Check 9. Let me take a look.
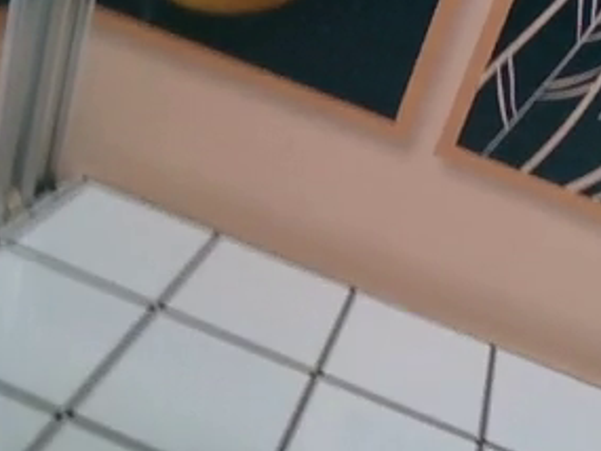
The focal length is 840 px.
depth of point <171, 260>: 540 mm
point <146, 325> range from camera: 479 mm
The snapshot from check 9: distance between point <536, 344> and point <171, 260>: 250 mm
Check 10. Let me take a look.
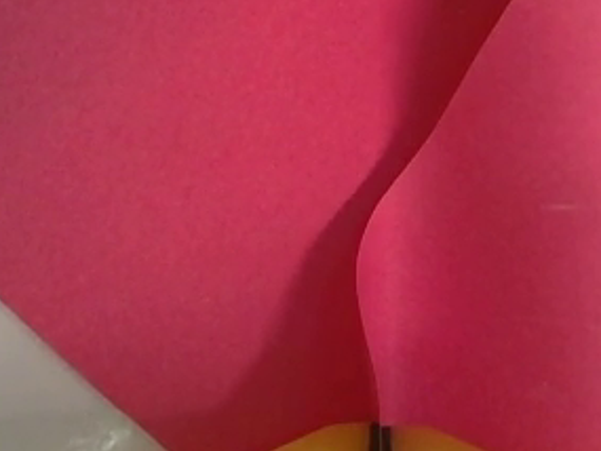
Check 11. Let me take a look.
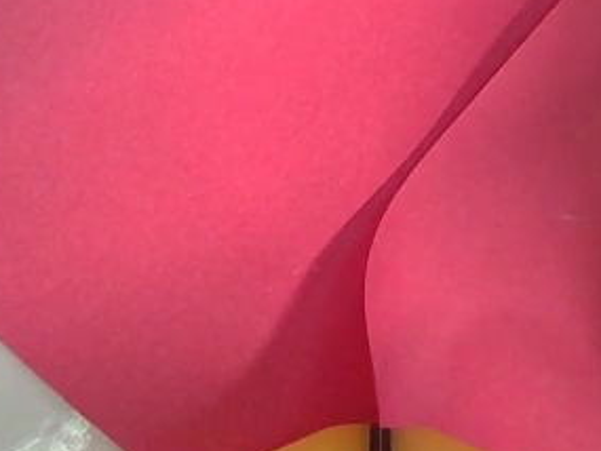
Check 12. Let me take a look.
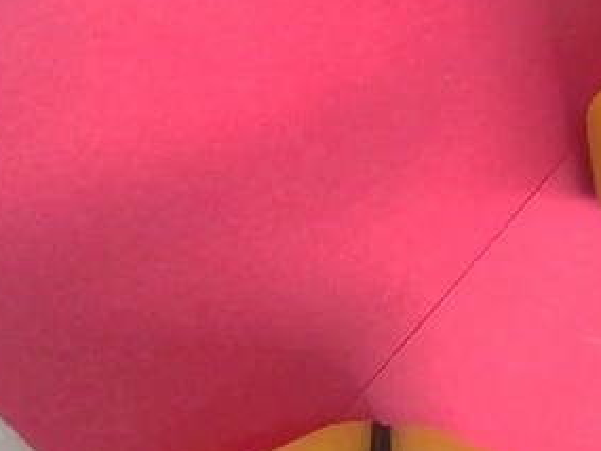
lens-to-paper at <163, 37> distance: 97 mm
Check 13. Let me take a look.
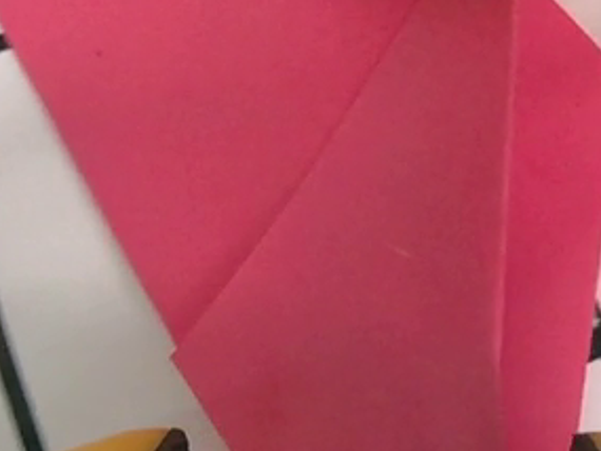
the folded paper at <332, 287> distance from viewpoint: 149 mm
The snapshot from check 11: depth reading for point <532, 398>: 101 mm
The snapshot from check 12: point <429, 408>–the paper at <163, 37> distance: 53 mm
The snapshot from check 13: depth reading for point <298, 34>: 161 mm
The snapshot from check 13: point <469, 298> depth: 146 mm
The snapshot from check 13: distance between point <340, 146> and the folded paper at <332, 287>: 26 mm
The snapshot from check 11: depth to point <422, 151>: 102 mm
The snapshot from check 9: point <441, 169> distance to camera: 539 mm
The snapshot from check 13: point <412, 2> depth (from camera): 159 mm
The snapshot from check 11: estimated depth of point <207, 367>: 97 mm
